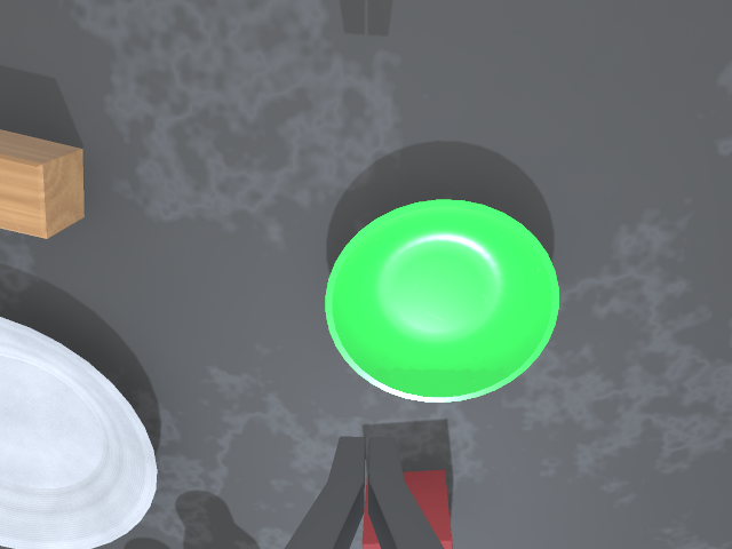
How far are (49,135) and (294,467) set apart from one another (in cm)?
21.2

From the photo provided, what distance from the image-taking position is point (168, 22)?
197mm

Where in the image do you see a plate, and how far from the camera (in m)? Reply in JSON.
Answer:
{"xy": [66, 448], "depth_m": 0.296}

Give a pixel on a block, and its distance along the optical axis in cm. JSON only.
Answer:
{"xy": [39, 185], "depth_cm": 19.8}

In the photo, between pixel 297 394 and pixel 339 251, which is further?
pixel 297 394

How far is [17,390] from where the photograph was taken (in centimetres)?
27.8

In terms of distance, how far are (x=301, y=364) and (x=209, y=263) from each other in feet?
0.230

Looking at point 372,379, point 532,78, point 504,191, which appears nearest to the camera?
point 532,78

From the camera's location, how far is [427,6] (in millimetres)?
189

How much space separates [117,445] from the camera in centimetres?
28.5

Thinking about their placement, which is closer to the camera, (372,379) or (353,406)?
(372,379)

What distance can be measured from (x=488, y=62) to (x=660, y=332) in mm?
152

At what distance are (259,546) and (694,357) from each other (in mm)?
280

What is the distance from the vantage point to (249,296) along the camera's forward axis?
0.814 ft

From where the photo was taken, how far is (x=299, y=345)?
259mm

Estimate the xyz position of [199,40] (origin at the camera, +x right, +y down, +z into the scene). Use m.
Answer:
(-0.066, -0.092, 0.199)

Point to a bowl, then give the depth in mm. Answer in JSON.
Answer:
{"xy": [442, 301], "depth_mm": 238}

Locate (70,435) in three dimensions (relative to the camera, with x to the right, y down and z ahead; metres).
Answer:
(-0.170, 0.093, 0.291)

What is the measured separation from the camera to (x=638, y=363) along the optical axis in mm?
251

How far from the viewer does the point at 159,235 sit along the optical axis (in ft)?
0.777
